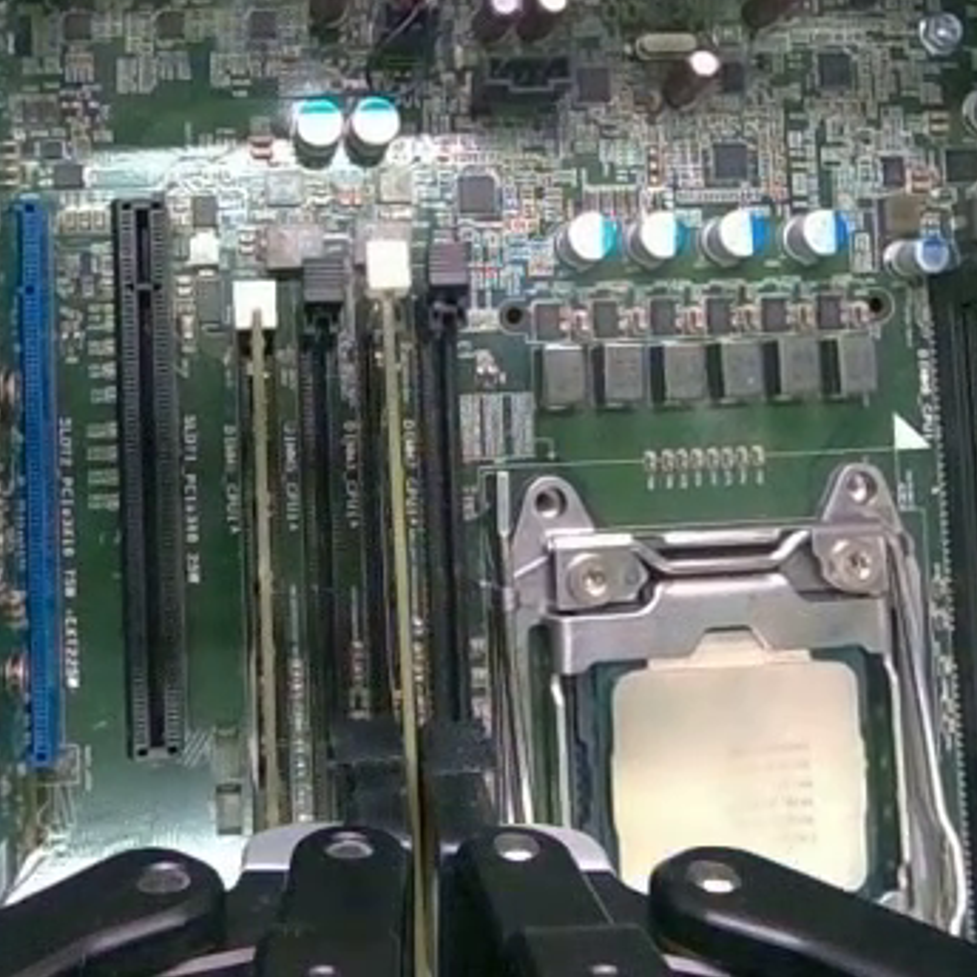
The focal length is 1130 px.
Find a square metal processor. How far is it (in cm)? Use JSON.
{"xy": [742, 759], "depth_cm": 18.6}
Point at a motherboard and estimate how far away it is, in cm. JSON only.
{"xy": [685, 151], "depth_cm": 20.0}
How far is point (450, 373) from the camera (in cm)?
19.1
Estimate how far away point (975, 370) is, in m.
0.20
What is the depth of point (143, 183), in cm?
19.2
